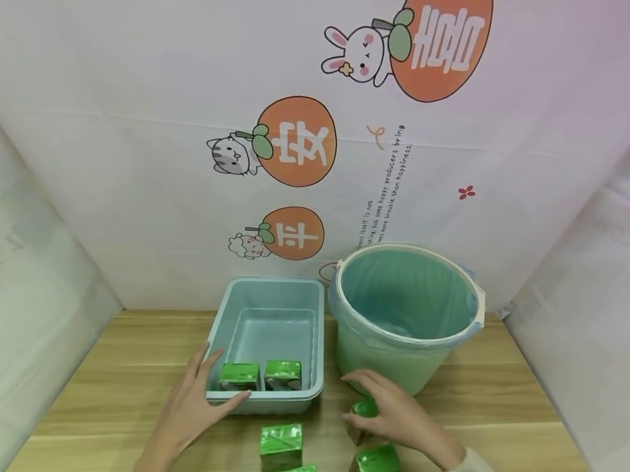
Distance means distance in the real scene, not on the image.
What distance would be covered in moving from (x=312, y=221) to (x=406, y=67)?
0.32 meters

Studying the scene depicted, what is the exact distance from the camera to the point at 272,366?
0.59 meters

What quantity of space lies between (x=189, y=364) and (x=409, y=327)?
0.49m

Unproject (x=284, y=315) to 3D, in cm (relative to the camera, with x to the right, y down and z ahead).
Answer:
(-8.0, 23.9, 85.4)

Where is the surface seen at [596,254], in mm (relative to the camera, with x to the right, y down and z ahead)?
(555, 41, 565)

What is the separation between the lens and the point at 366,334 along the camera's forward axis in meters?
0.47

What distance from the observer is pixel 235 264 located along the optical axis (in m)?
0.71

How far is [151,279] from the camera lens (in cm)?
75.4

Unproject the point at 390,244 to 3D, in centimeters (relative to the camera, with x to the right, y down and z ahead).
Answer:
(15.9, 1.9, 64.2)

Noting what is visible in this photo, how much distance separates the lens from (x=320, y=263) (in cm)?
70.4

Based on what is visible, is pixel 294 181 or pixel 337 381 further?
pixel 337 381

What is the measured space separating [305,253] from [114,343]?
483mm

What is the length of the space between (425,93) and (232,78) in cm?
26.9

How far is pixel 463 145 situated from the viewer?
0.50 metres

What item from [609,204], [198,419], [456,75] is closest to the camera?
[456,75]

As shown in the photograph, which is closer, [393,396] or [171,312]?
[393,396]

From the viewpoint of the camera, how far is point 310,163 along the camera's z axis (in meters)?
0.51

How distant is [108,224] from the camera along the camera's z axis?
2.144 feet

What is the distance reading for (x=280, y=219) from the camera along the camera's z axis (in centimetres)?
60.5

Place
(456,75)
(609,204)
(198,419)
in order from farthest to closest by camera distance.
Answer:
(609,204)
(198,419)
(456,75)

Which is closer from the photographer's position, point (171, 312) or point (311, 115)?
point (311, 115)

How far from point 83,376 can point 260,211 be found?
0.52 metres

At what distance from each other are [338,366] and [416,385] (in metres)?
0.17
